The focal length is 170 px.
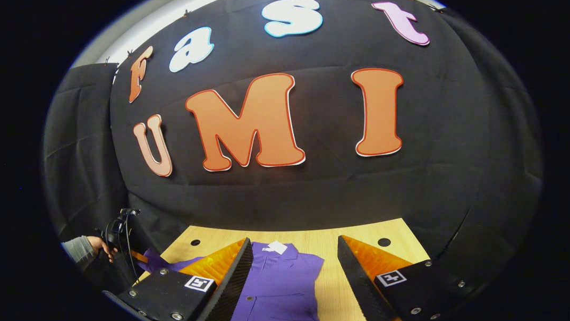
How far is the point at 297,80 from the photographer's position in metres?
0.42

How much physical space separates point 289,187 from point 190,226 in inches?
25.52

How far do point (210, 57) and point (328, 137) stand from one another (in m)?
0.49

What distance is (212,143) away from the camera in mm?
522

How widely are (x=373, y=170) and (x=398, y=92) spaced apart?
0.30m

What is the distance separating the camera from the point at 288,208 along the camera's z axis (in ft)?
2.04

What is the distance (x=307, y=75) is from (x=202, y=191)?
620mm

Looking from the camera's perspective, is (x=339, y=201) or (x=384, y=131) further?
(x=339, y=201)

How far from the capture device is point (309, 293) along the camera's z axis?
0.34 m

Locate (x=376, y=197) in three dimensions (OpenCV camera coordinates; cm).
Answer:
(34.2, 15.4, 55.7)

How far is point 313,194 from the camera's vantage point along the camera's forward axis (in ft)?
1.89

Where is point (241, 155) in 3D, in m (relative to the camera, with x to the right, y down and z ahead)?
(-0.137, -0.019, 0.528)

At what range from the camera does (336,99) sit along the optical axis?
426mm

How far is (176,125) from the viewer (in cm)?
52.4

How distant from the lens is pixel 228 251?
0.373 feet

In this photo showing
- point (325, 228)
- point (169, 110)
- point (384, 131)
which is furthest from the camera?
point (325, 228)

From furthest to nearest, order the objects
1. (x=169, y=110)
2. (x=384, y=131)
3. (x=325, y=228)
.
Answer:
(x=325, y=228), (x=169, y=110), (x=384, y=131)

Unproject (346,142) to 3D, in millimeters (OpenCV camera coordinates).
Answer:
(181, -61, 476)

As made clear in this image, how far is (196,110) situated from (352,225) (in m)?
0.79

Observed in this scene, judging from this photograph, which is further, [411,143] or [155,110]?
[155,110]

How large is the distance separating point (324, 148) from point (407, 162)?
308 millimetres

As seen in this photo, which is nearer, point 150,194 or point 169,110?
point 169,110

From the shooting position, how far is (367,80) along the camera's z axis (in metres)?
0.39
